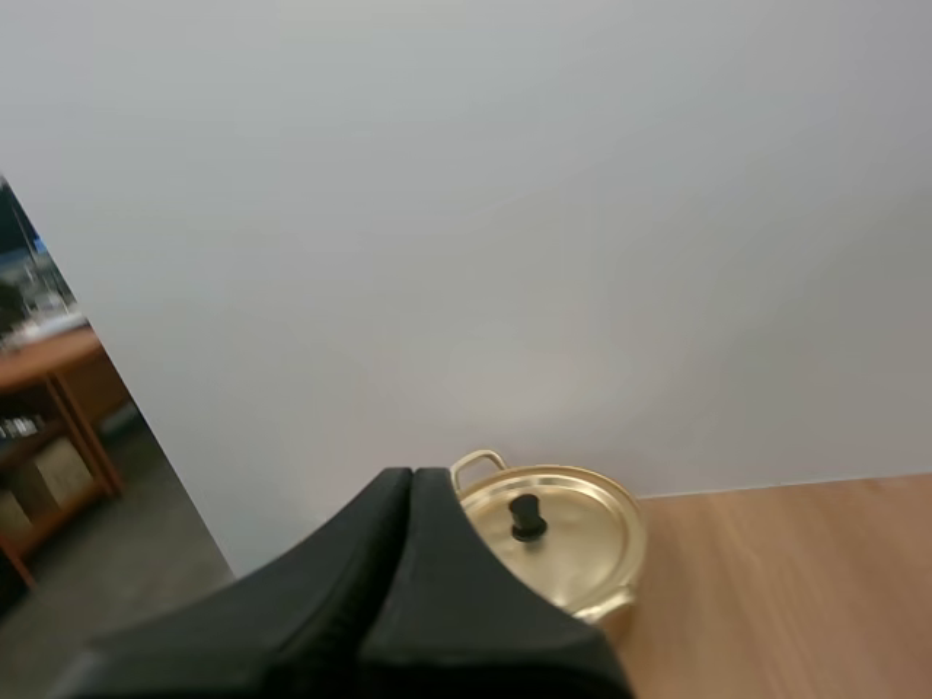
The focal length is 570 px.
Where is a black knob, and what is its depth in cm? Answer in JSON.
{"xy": [524, 516], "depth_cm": 41.1}
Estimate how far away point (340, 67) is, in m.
0.404
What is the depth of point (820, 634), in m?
0.374
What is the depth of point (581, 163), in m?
0.414
